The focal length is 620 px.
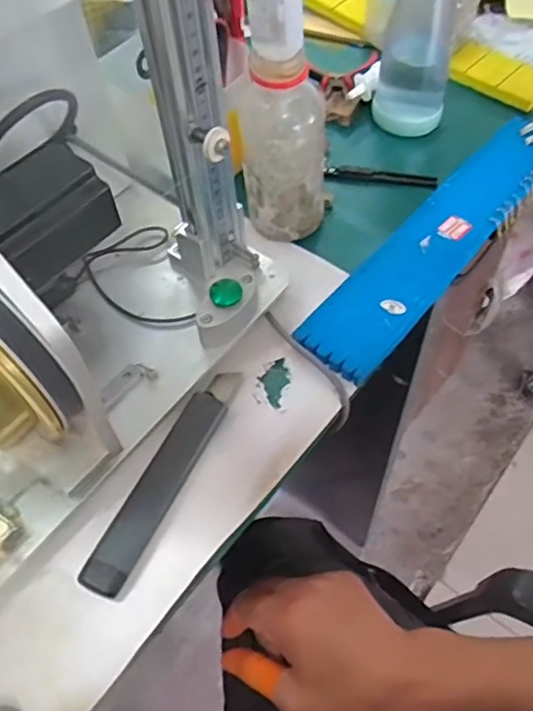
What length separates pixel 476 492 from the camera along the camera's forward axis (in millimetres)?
1127

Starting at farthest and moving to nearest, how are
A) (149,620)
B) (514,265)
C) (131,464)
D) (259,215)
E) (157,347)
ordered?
(514,265), (259,215), (157,347), (131,464), (149,620)

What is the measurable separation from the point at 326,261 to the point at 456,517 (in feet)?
2.508

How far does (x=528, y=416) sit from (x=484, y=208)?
0.774 metres

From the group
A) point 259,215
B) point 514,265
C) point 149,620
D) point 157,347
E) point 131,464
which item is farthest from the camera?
point 514,265

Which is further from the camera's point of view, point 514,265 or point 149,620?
point 514,265

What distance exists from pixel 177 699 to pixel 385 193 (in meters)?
0.901

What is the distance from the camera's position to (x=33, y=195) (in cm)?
41.1

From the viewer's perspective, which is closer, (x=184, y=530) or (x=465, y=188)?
(x=184, y=530)

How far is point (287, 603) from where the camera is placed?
0.401 metres

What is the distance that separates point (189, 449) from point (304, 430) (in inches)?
3.19

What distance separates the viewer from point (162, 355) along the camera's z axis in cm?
45.8

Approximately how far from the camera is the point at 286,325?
1.564 feet

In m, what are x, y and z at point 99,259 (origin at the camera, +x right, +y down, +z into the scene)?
(-0.132, -0.076, 0.507)

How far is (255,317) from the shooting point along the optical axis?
1.548 ft

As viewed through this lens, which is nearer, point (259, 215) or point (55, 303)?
point (55, 303)

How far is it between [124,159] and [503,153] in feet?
1.118

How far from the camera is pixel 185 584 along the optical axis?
1.240ft

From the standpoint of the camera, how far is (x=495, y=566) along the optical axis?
1088 mm

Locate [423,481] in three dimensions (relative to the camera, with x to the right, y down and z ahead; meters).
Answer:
(0.304, 0.245, 1.174)

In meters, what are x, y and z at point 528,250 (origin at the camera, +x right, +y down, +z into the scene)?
(0.436, -0.174, 1.009)

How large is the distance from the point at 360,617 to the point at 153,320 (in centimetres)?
26.1

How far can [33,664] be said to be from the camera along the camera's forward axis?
35.9cm
